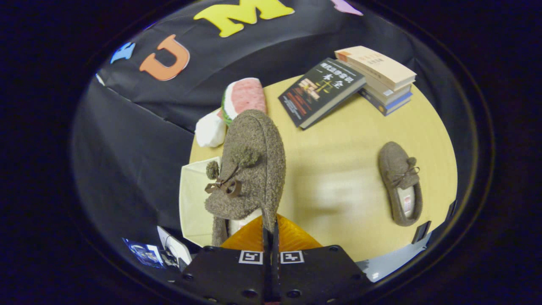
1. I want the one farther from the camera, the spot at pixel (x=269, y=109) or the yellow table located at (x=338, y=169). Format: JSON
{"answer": "spot at pixel (x=269, y=109)"}
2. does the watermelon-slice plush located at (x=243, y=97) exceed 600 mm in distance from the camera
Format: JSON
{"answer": false}
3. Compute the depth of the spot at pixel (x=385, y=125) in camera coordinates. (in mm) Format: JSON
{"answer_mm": 291}
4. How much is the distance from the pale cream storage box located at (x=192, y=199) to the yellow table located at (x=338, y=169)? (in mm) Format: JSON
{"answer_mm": 451}
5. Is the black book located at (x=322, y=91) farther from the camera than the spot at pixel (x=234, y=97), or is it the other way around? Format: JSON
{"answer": "spot at pixel (x=234, y=97)"}
